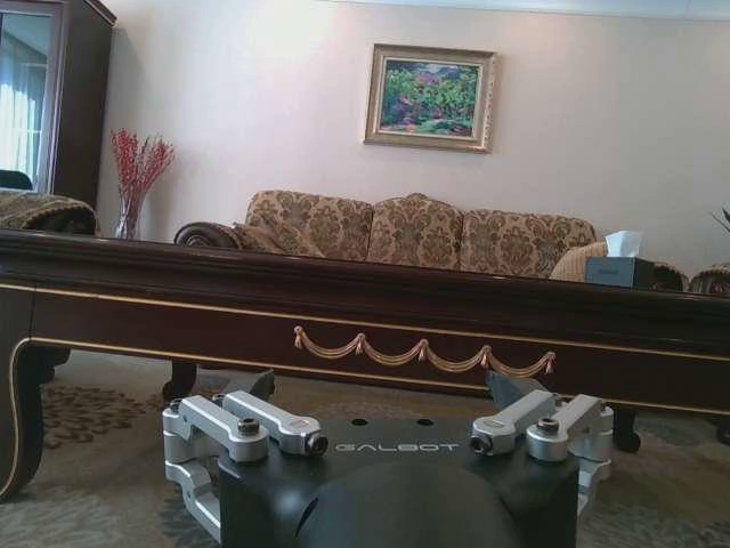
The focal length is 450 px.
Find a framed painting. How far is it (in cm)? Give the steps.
Location: (429, 97)
Edge pixels: (370, 92), (493, 103)
Size in the image = √((493 − 370)² + (103 − 92)²) = 123 px
Real size ≈ 78.1 cm
Depth = focal length × real size ÷ size in the image = 450 × 78.1 ÷ 123 = 285.7 cm
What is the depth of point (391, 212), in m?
2.596
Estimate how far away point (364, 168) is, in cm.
287.6
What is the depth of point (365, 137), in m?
2.868
